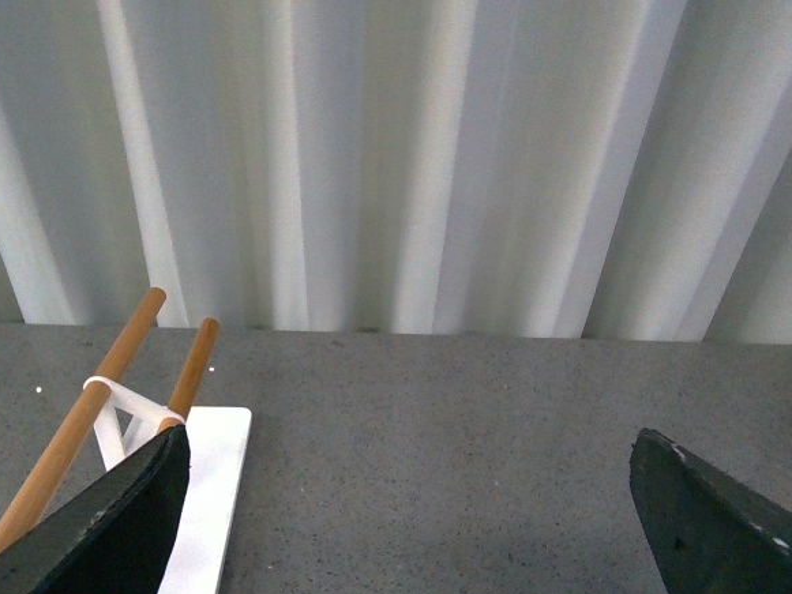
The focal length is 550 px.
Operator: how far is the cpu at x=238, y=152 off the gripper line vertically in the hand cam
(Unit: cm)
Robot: can't see any cpu
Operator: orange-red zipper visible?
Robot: no
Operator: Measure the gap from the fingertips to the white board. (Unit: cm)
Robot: 35.0cm
